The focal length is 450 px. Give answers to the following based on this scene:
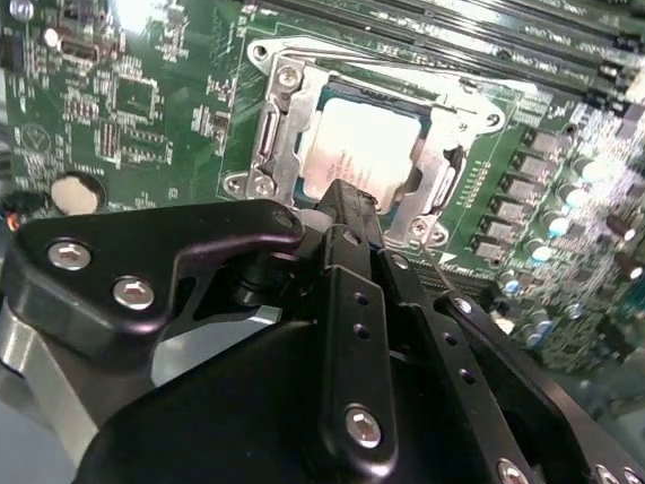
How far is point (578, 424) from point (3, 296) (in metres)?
0.11

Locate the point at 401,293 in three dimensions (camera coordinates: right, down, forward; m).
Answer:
(0.019, 0.013, 0.110)

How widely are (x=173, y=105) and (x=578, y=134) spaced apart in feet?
0.54

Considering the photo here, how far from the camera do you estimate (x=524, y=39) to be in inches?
6.33

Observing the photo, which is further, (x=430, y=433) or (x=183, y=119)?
(x=183, y=119)

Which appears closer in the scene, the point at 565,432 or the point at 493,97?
the point at 565,432

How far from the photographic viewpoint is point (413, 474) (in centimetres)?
6.9

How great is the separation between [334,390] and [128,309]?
0.03m

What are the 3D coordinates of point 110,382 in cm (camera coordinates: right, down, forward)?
(-3.2, 2.1, 6.7)

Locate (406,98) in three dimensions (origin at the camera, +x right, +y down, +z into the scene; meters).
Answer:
(0.032, -0.055, 0.170)

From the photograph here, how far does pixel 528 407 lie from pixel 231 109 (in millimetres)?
145

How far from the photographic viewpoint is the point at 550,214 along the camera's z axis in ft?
0.65

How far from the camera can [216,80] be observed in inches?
6.79

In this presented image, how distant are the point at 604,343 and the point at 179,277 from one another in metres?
0.23

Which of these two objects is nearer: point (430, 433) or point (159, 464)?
point (159, 464)

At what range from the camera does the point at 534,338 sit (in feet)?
0.75

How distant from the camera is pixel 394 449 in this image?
0.06 meters

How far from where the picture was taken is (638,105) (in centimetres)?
15.6

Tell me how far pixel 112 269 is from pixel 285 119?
0.384ft

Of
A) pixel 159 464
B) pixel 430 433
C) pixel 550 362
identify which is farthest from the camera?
pixel 550 362

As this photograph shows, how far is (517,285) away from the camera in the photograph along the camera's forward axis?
0.21 m

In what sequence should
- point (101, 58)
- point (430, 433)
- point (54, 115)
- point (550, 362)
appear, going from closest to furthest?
point (430, 433), point (101, 58), point (54, 115), point (550, 362)

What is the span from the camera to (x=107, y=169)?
192mm
